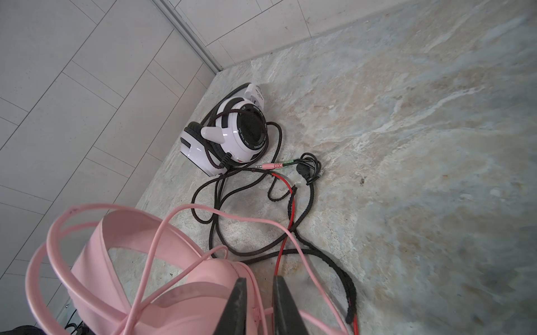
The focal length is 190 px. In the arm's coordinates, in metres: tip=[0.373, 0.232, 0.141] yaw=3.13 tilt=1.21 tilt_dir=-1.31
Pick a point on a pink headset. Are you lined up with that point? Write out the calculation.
Pink headset: at (92, 249)
Spot straight below the gripper: (333, 308)
Error right in the picture ≈ -0.140 m
Error up in the picture ≈ 0.036 m
Picture right, in the arm's axes = (cos(yaw), sin(yaw)) = (cos(3.13), sin(3.13)) = (-1.000, 0.012)
Picture up, in the arm's axes = (-sin(yaw), cos(yaw)) = (-0.012, -1.000)
Move = error right × picture right + error up × picture up = -0.140 × (-1.000, 0.012) + 0.036 × (-0.012, -1.000) = (0.140, -0.038) m
Target = tip + move = (0.373, 0.232) + (0.140, -0.038) = (0.513, 0.194) m
Length of the move = √(0.140² + (-0.038)²) = 0.145 m
Lined up (within 0.02 m)? 0.145 ≥ 0.02, so no
